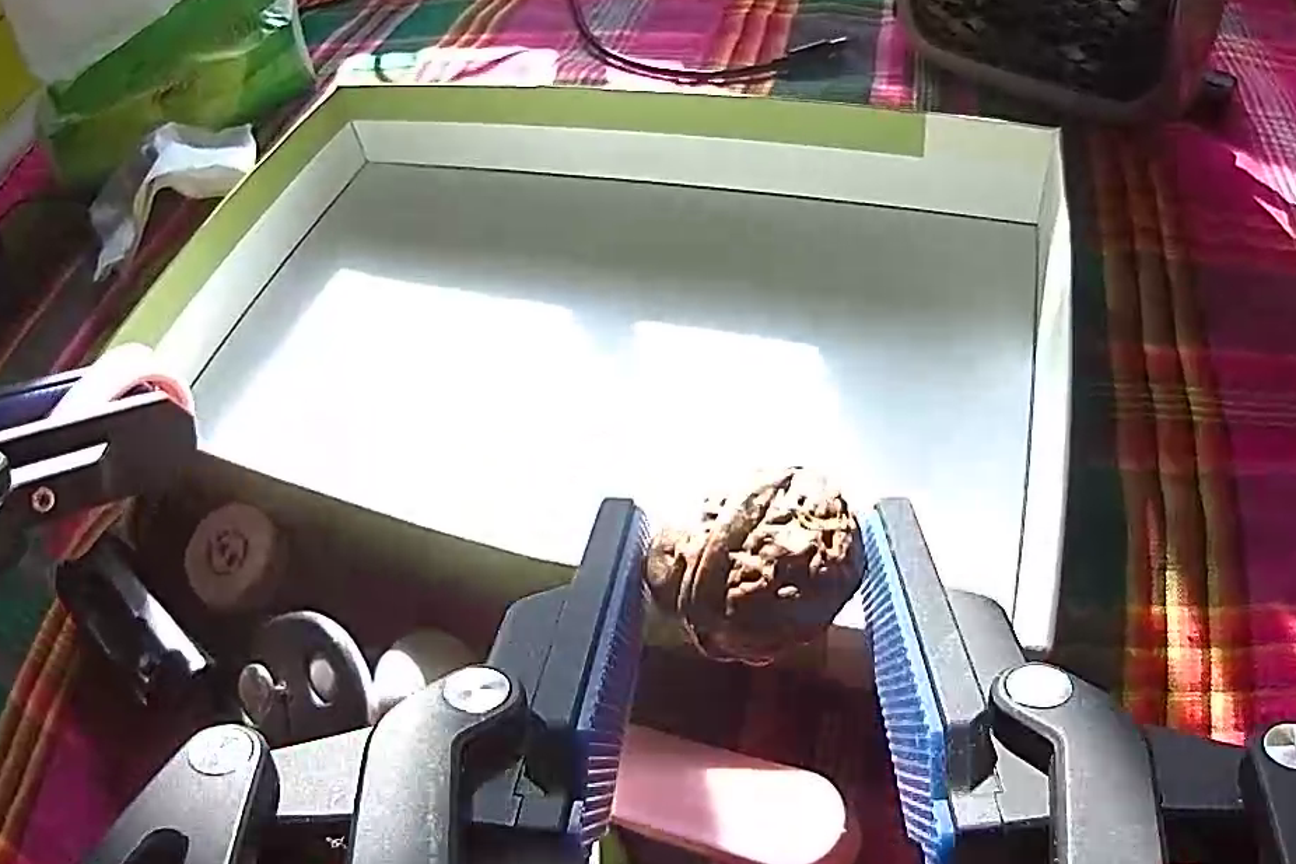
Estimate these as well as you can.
Query: Comparing closeness to the camera, which of these claims is accurate: the wooden disc at (235, 558) is nearer or the walnut at (755, 576) is nearer?
Result: The walnut is nearer.
Query: If each half of the frame held a separate inventory, which half's inventory, left or right, would contain the wooden disc at (235, 558)?
Result: Left.
Query: After a 90-degree clockwise rotation of the image, is the walnut at (755, 576) positioned below or above the wooden disc at (235, 558)?
Result: Below.
